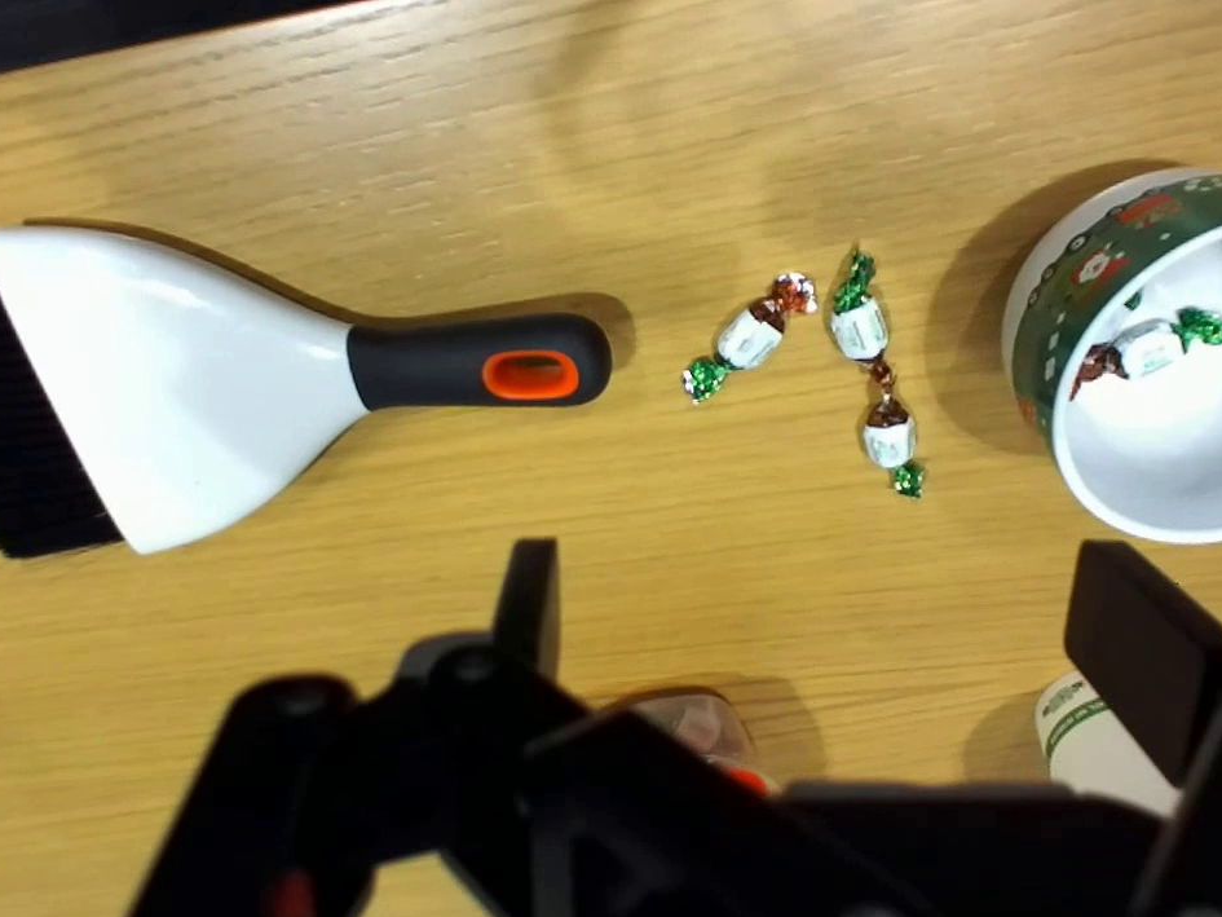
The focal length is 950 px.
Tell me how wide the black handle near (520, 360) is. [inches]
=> My estimate is 1.3 in.
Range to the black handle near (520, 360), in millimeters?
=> About 361 mm.
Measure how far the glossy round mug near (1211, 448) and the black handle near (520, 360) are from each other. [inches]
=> Around 10.6 in, point to point.
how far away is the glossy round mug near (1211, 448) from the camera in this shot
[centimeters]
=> About 36.9 cm from the camera.
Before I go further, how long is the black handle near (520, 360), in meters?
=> I'd guess 0.101 m.
